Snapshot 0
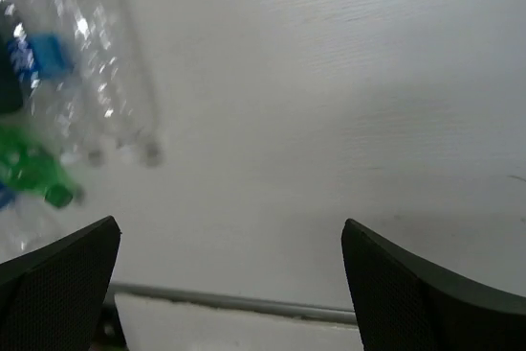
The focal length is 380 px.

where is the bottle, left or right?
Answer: left
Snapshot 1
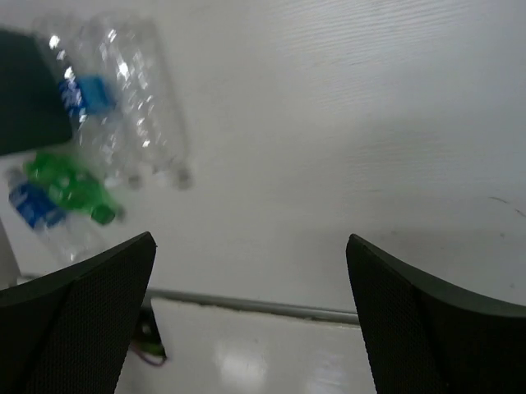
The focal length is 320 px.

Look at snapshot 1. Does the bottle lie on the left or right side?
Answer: left
